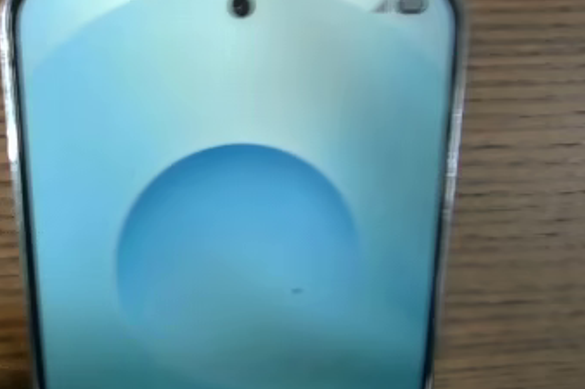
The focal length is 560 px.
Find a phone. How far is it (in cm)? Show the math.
Location: (234, 101)
Opposite edges: (23, 253), (442, 253)
Size in the image = 442 - 23 = 419 px
Physical size ≈ 7.1 cm
Distance = focal length * physical size / size in the image = 560 * 7.1 / 419 = 9.5 cm
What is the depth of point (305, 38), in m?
0.086
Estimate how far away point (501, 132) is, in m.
0.102
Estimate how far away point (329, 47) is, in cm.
8.6
